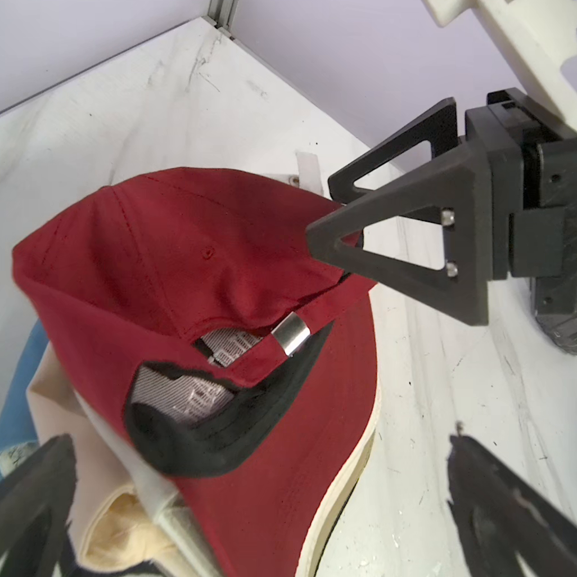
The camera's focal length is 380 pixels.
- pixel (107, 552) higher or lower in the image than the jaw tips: lower
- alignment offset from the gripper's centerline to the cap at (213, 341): left by 3.4 cm, then down by 7.2 cm
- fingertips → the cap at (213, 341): 14.9 cm
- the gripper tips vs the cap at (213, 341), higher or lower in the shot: lower
